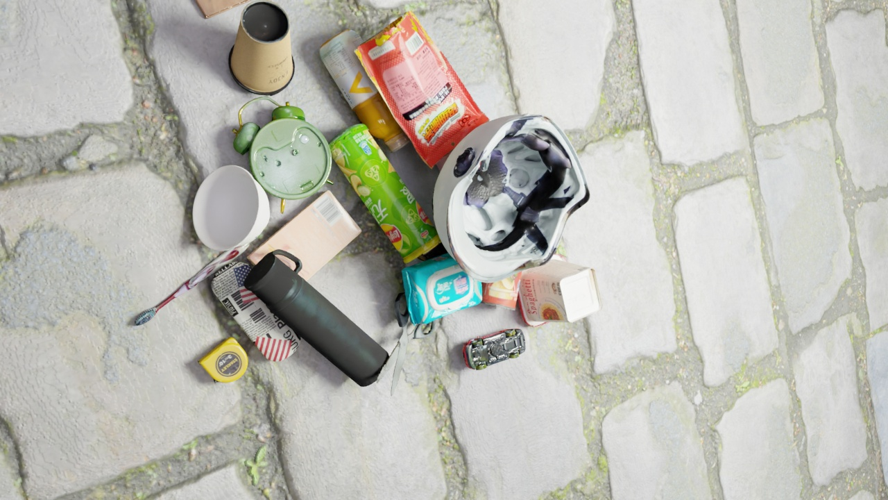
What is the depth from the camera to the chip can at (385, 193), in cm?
96.7
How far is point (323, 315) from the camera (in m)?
0.898
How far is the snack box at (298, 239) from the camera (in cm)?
95.6
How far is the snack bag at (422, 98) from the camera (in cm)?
94.9
